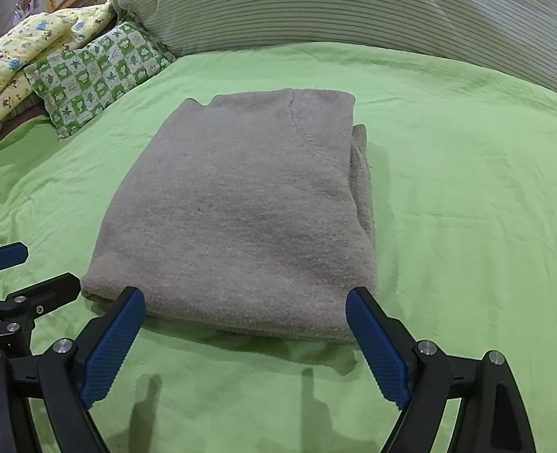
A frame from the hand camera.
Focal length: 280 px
**Camera distance of the spot at <203, 125>?**
~26.5 cm

**Locate a green sheet and estimate the distance from the camera (cm). (Use "absent" if it's out of view.)**
<473, 185>, 23.3 cm

